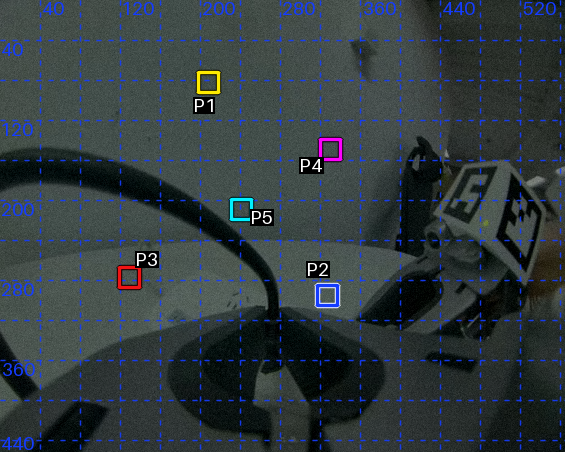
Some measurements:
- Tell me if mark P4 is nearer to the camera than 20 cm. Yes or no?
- No
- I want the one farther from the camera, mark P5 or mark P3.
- Mark P5
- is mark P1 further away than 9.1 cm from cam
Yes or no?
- Yes
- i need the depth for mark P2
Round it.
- 25 cm
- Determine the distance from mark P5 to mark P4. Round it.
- 29 cm
